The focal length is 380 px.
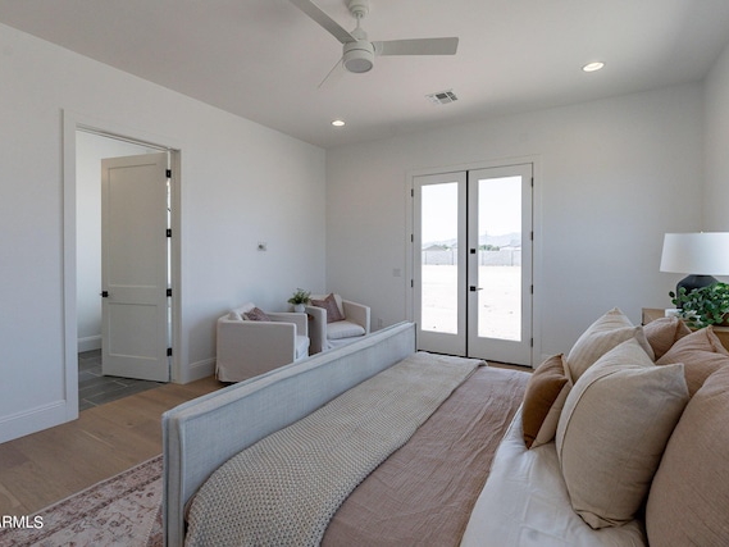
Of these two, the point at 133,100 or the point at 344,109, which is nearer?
the point at 133,100

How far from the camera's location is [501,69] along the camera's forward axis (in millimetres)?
3169

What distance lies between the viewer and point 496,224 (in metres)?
4.35

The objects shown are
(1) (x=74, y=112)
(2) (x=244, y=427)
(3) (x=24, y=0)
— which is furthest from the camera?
(1) (x=74, y=112)

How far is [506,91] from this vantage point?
3.60 m

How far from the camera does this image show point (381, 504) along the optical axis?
3.51 ft

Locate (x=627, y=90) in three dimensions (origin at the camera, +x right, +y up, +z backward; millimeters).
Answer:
(2469, 1722, -3602)

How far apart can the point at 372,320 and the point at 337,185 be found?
78.5 inches

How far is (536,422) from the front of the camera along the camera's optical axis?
1369 millimetres

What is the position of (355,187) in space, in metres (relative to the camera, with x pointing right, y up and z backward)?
(-0.13, 1.19, -5.30)

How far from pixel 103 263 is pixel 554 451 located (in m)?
4.42

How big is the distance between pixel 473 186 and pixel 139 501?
4.13 m

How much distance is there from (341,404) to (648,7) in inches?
118

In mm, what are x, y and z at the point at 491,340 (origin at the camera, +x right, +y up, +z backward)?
(1471, -775, -4431)

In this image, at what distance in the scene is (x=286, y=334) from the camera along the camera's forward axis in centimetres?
345

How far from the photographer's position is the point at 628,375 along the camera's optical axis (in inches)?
40.1

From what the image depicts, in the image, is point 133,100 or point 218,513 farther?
point 133,100

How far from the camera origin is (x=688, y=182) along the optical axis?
3.54 m

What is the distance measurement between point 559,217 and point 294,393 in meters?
3.59

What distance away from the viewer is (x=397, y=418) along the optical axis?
159 cm

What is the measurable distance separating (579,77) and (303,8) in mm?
2611

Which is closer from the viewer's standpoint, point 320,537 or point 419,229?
point 320,537

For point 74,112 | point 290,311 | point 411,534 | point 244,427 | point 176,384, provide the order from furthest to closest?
1. point 290,311
2. point 176,384
3. point 74,112
4. point 244,427
5. point 411,534
